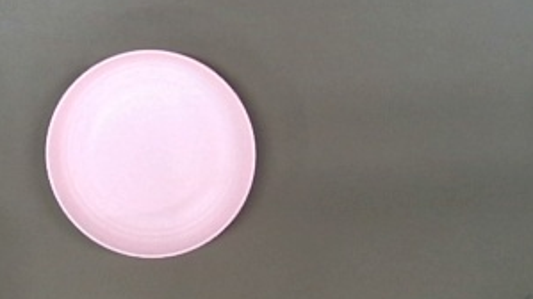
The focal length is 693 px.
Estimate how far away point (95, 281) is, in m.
0.683
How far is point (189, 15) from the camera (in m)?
0.657
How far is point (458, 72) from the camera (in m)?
0.662
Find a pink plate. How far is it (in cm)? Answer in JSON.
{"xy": [152, 150], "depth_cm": 66.5}
